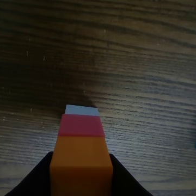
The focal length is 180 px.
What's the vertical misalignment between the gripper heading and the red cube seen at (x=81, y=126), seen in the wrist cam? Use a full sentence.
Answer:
In the wrist view, the vertical jog that puts the tool tip in line with the red cube seen at (x=81, y=126) is 1.3 cm up.
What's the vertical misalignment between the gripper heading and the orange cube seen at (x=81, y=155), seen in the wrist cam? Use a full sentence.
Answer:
In the wrist view, the vertical jog that puts the tool tip in line with the orange cube seen at (x=81, y=155) is 1.6 cm up.
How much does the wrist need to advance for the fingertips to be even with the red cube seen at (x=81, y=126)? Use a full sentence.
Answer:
The remaining forward travel before the fingers are even with the red cube seen at (x=81, y=126) is 1.6 cm.
